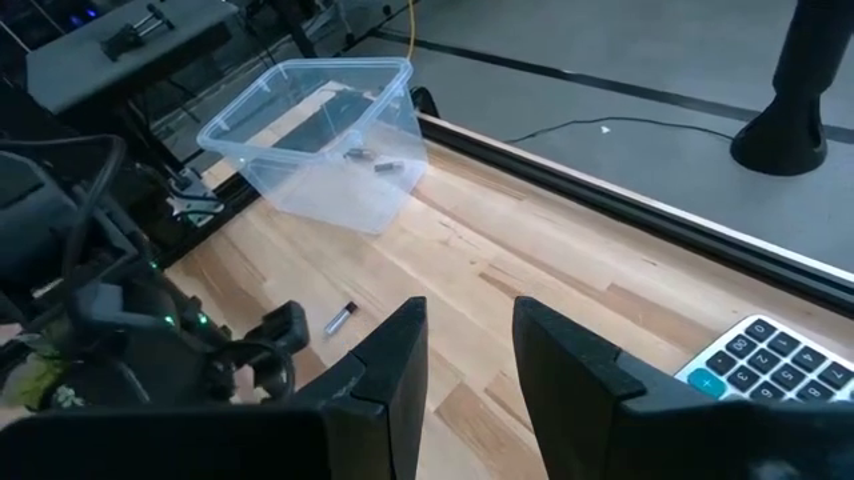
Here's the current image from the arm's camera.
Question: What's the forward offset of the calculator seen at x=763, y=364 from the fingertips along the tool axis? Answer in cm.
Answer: approximately 17.4 cm

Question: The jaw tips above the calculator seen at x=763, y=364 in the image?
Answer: yes

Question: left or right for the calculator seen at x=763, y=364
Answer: right

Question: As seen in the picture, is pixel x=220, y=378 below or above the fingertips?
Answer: below

